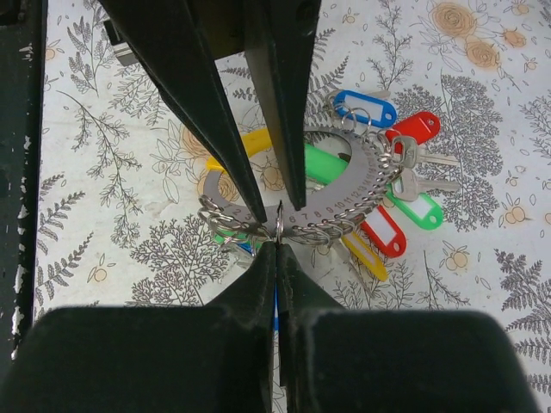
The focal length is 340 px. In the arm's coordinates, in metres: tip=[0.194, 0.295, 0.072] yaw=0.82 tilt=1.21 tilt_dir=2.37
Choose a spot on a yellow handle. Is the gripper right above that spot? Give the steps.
Yellow handle: at (256, 141)
Where the gripper would land: (270, 275)
Gap right in the image ≈ -0.011 m
Gap up in the image ≈ 0.083 m
Image right, in the arm's axes = (cos(yaw), sin(yaw)) = (cos(0.82), sin(0.82)) = (0.682, 0.731)
Image up, in the arm's axes = (-sin(yaw), cos(yaw)) = (-0.731, 0.682)
Move = gap right × image right + gap up × image up = -0.011 × (0.682, 0.731) + 0.083 × (-0.731, 0.682) = (-0.068, 0.049) m
Target = tip + move = (0.194, 0.295) + (-0.068, 0.049) = (0.126, 0.344) m
Length of the move = √((-0.068)² + 0.049²) = 0.084 m
Lined up (within 0.02 m)? 0.084 ≥ 0.02, so no
